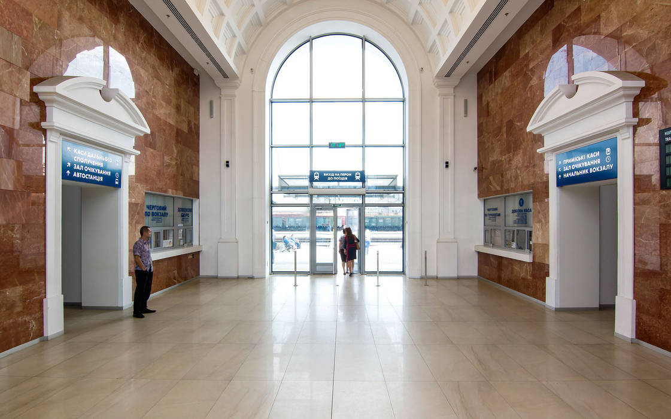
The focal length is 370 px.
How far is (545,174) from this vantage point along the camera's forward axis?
7.61m

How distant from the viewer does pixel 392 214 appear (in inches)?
491

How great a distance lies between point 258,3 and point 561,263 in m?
10.2

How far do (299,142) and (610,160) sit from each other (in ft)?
29.0

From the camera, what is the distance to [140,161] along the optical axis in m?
8.19

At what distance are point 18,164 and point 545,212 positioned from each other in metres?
8.98

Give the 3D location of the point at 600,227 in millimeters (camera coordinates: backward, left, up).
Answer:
(-7582, -5397, -359)

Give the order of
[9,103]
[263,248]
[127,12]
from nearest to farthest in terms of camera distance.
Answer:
[9,103]
[127,12]
[263,248]

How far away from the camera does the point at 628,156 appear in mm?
5387

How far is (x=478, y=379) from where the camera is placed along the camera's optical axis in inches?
160

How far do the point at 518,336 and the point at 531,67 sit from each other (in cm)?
580

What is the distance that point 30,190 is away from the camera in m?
5.20

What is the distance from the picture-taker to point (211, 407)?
11.3 feet

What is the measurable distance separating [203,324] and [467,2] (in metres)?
8.77

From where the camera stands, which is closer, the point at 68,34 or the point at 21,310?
the point at 21,310

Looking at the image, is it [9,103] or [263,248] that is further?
[263,248]

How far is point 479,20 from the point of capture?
26.3ft

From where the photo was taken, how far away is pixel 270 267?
487 inches

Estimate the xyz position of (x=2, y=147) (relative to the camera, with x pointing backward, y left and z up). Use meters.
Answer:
(-4.75, 4.24, 0.79)

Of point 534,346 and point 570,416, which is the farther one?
point 534,346

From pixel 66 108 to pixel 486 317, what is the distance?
7.73m

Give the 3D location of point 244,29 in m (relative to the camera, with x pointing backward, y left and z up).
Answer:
(-10.86, 2.65, 5.26)

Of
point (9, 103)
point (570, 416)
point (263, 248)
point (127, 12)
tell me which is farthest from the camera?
point (263, 248)
